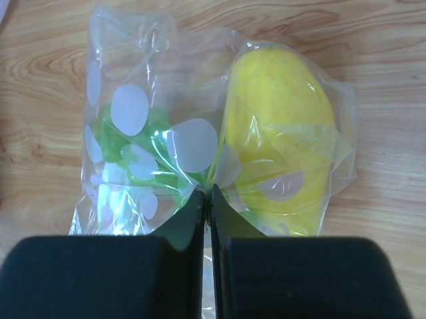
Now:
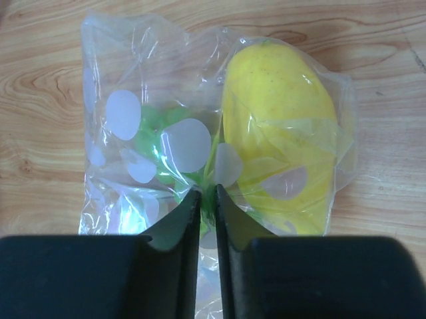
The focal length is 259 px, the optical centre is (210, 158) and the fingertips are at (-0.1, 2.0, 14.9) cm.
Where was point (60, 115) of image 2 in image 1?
[75, 99]
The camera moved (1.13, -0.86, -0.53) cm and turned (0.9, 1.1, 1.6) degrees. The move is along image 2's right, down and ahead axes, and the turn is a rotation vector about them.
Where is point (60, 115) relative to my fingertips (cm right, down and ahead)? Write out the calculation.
Match in image 1: (75, 99)
Lens distortion: small
With the camera's turn undone = (75, 99) rotated by (-0.9, -1.1, -1.6) degrees = (68, 107)
Disparity in x = 68 - 60 = 8 px, too small to triangulate
Depth ~ 28.0 cm
Right of the camera = (x - centre x) * depth / focal length = (60 - 210) * 28.0 / 259 = -16.2 cm
Down from the camera = (y - centre y) * depth / focal length = (115 - 158) * 28.0 / 259 = -4.6 cm
Offset = (right, down, depth) - fingertips = (-16.2, -4.6, 28.0) - (-0.1, 2.0, 14.9) = (-16.1, -6.6, 13.1) cm
If I closed now, would that point be between the fingertips? no
